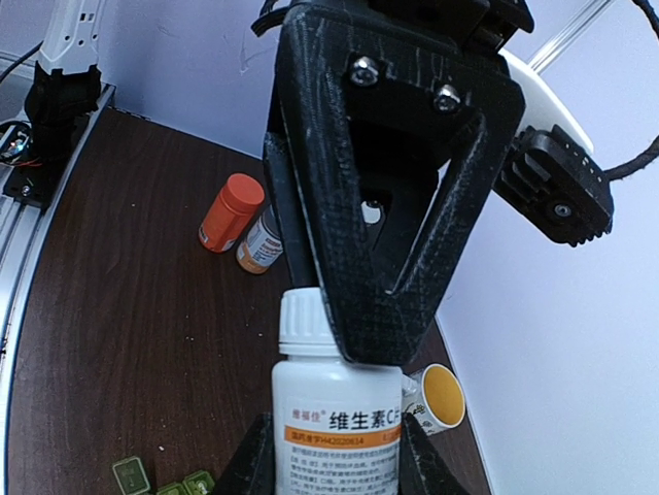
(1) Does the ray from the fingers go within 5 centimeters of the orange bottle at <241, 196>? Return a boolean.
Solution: false
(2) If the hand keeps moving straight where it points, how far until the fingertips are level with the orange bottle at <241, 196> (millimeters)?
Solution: 332 millimeters
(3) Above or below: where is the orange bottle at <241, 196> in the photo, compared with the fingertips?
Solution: above
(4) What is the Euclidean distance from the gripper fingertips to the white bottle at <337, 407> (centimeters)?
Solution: 3.2 centimeters
